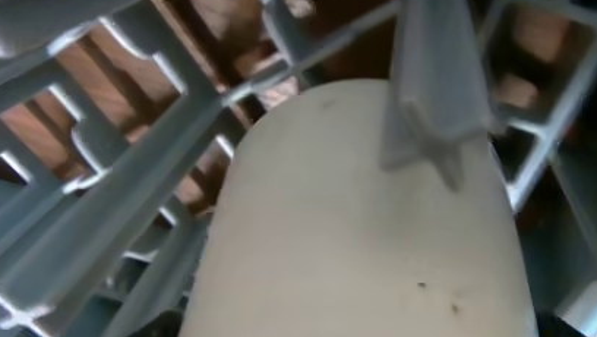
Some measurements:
I'd like the distance from the camera to the cup at pixel (362, 260). No need to be exact.
7 centimeters.

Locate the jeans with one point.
Jeans not found.

